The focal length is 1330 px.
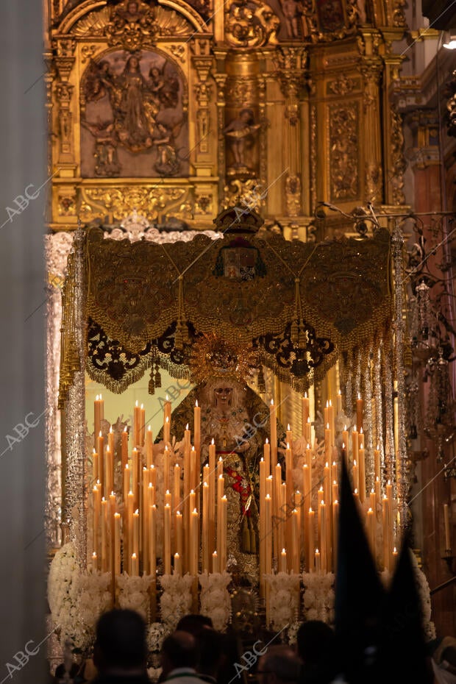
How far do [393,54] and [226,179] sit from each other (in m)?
2.31

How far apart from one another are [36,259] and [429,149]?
900cm

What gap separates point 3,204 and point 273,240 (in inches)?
147

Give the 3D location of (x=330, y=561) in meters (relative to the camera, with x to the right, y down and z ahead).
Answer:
(0.69, 1.47, 8.91)

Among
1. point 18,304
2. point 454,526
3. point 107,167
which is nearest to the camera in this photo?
point 18,304

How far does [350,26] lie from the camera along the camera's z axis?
48.9 ft

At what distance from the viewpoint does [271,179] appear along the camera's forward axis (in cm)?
1500

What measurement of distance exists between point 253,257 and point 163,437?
1.49m

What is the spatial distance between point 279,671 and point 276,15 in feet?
36.6

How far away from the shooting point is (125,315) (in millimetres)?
8891

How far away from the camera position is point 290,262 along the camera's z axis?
29.6 feet

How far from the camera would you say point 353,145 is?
1483cm

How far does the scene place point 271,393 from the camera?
46.8 feet

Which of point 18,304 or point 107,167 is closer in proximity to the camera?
point 18,304

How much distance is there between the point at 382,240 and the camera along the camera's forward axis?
357 inches

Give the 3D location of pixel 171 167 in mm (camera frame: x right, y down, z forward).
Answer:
(-634, -1968, 15000)

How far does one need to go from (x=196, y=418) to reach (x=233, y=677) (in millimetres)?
2192

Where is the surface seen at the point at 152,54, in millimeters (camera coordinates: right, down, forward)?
(-861, -3287, 15195)

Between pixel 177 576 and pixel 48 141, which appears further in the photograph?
pixel 48 141

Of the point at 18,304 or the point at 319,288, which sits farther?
the point at 319,288

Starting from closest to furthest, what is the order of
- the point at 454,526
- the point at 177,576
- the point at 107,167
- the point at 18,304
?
the point at 18,304, the point at 177,576, the point at 454,526, the point at 107,167

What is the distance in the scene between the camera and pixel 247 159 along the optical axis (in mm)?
15133

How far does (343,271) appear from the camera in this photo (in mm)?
8992
